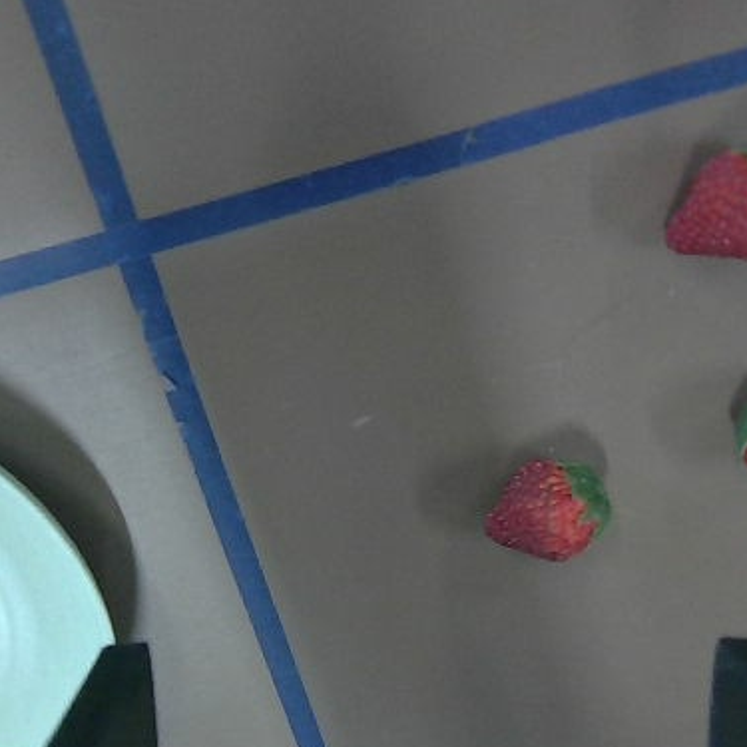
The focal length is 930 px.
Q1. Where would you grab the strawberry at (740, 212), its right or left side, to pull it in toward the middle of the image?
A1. left

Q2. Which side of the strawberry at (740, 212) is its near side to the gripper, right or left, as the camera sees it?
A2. left

